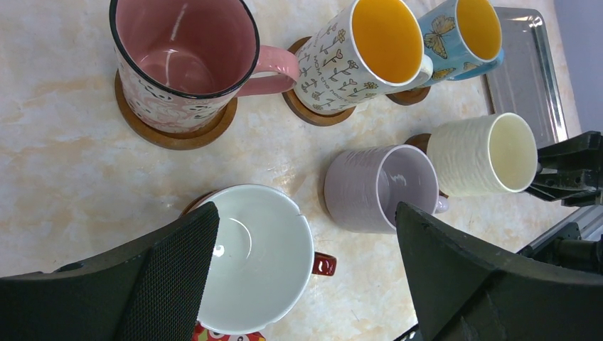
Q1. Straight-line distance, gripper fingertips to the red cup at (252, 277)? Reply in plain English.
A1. The red cup at (252, 277) is located 15.7 centimeters from the end effector's fingertips.

